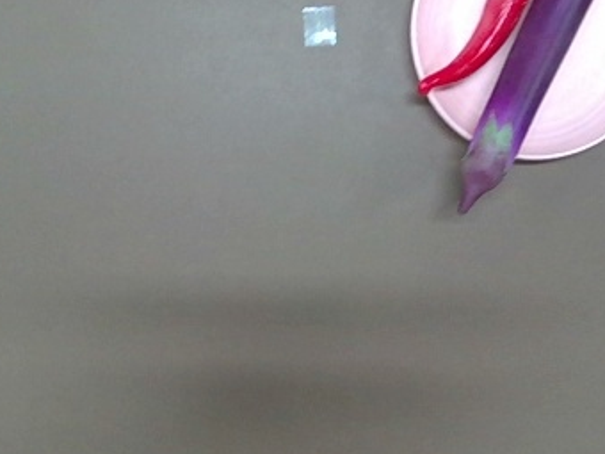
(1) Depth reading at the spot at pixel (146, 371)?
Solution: roughly 58.5 centimeters
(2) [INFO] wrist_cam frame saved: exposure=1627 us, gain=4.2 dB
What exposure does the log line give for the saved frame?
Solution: The log line gives an exposure of 1627 us.
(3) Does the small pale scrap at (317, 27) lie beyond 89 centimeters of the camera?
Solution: no
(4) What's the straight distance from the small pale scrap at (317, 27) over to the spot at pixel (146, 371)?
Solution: roughly 31.7 centimeters
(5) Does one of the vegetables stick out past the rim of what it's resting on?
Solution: Yes, the purple one does.
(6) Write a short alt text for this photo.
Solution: A red chili and a long purple eggplant lie on a pink plate at the corner of a plain grey surface.
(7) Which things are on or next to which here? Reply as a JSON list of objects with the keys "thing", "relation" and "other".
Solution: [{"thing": "red chili", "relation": "on", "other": "pink plate"}, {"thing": "purple eggplant", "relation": "on", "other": "pink plate"}, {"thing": "red chili", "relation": "next to", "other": "purple eggplant"}]
